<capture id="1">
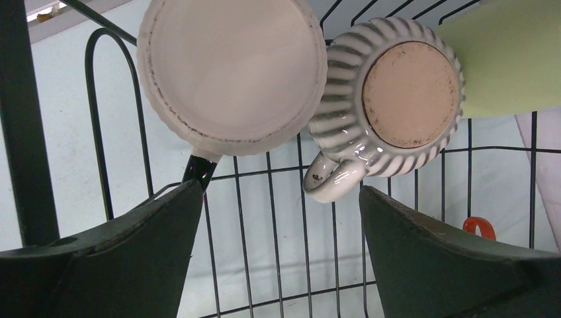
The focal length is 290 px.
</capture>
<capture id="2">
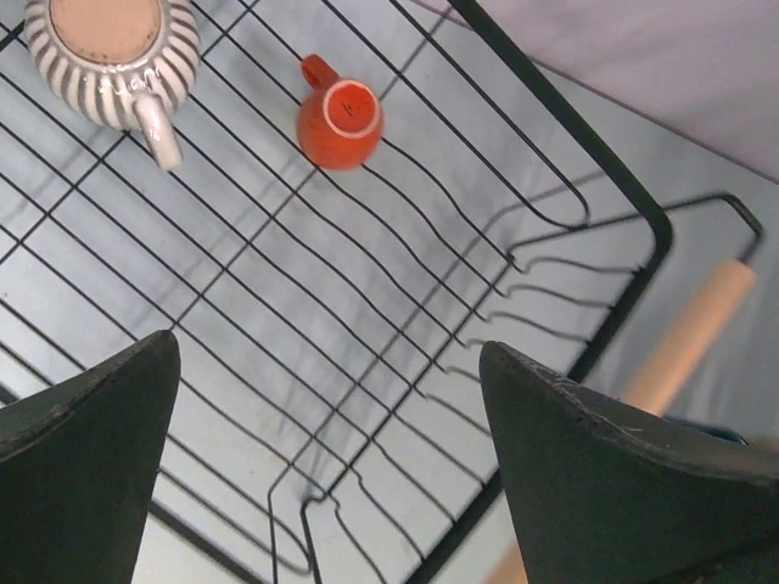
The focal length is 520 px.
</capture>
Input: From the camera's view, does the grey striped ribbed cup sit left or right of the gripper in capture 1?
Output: right
